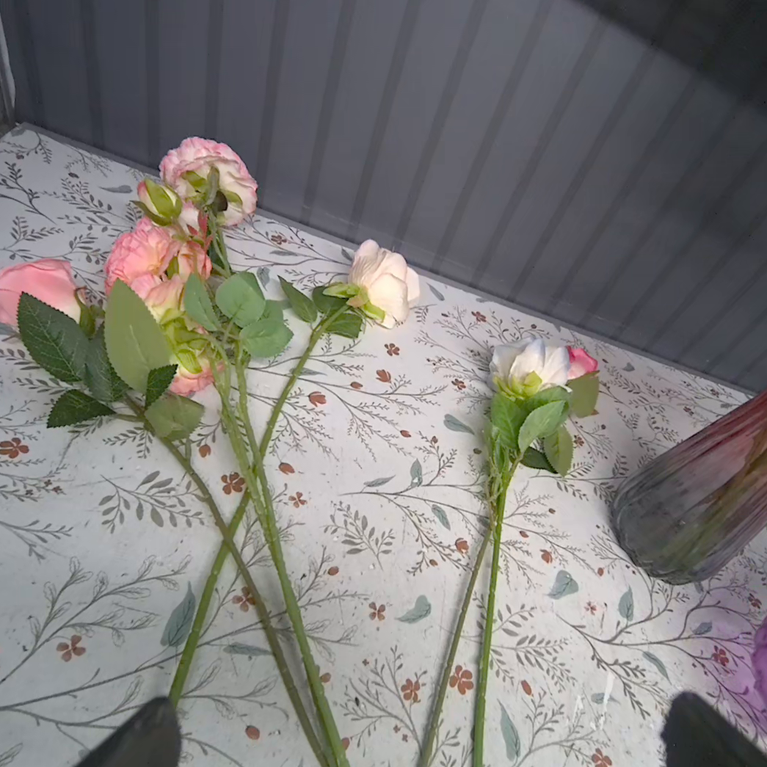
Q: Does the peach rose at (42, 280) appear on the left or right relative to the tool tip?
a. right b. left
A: b
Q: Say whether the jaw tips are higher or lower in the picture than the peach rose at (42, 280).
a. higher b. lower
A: b
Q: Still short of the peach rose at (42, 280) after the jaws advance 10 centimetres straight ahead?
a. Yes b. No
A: a
